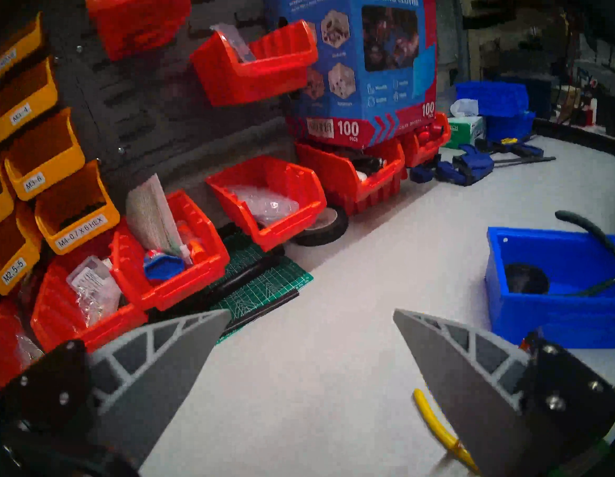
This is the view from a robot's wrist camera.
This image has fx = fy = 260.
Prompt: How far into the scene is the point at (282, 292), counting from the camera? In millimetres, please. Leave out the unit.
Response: 349

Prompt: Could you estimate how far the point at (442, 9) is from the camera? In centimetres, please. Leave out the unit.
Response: 56

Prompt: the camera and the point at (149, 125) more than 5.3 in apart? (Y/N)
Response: Y

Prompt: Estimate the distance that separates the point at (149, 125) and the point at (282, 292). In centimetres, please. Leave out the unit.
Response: 30

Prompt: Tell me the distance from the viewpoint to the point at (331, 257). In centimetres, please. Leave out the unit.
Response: 39

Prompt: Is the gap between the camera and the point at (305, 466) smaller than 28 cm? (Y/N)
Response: Y

